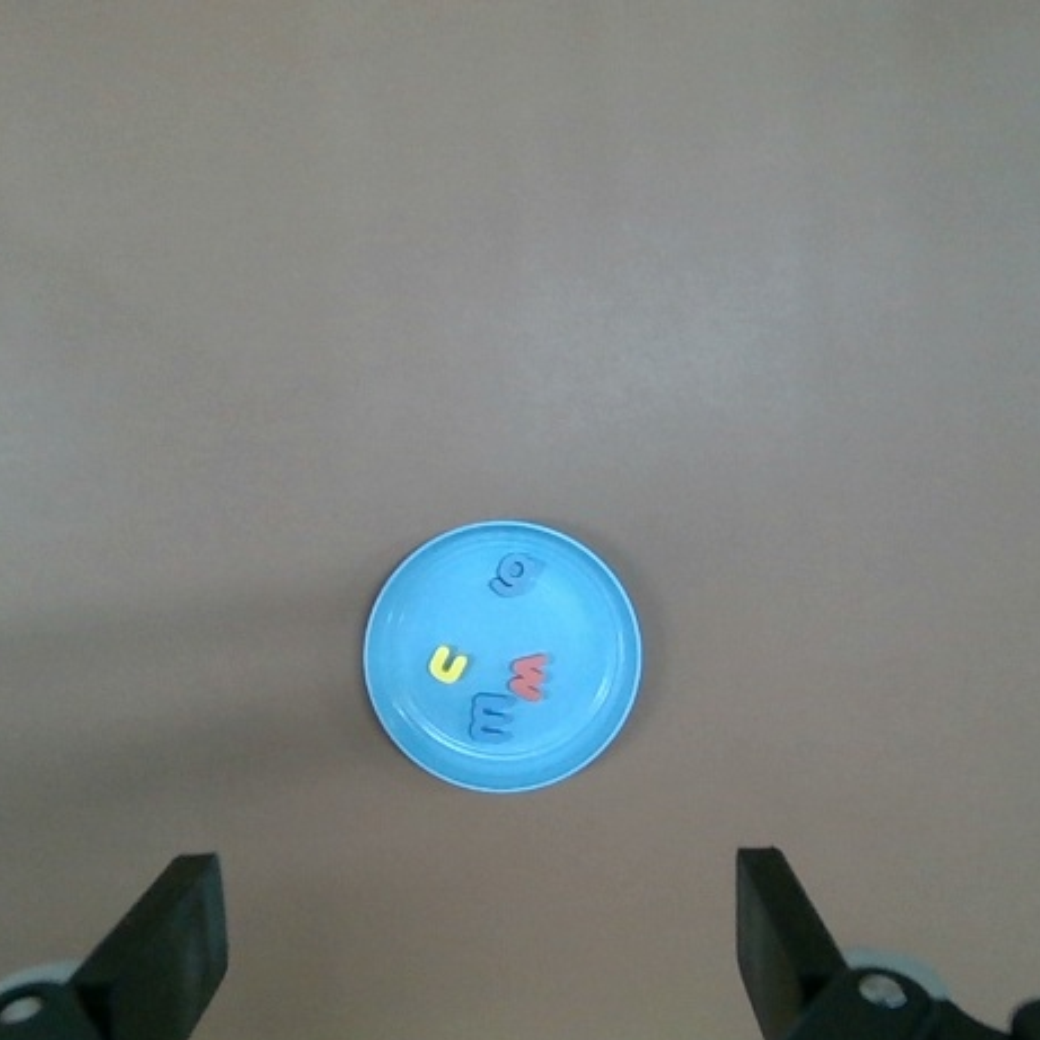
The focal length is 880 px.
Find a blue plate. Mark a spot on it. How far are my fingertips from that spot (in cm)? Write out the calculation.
Where the fingertips would meet: at (481, 862), depth ≈ 16.4 cm
Blue plate: at (501, 641), depth ≈ 64.2 cm
Ahead = object depth - fingertip depth = 64.2 - 16.4 = 47.8 cm
Right of the fingertips ≈ -1.6 cm
Down from the fingertips ≈ 1.1 cm
Straight-line distance = sqrt(ahead^2 + right^2 + down^2) = sqrt(47.8^2 + (-1.6)^2 + 1.1^2) = 47.8 cm
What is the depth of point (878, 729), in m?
0.661
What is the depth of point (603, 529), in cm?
64.0
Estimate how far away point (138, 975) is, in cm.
11.7
